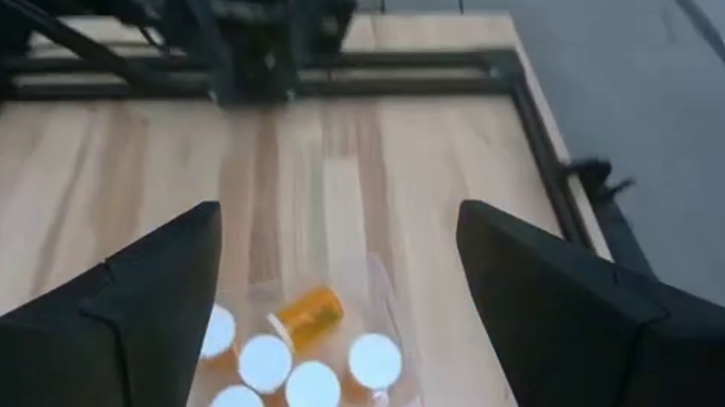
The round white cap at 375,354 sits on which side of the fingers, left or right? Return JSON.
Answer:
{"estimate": "right"}
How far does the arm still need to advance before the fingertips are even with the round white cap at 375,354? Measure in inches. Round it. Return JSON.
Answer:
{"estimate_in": 9}
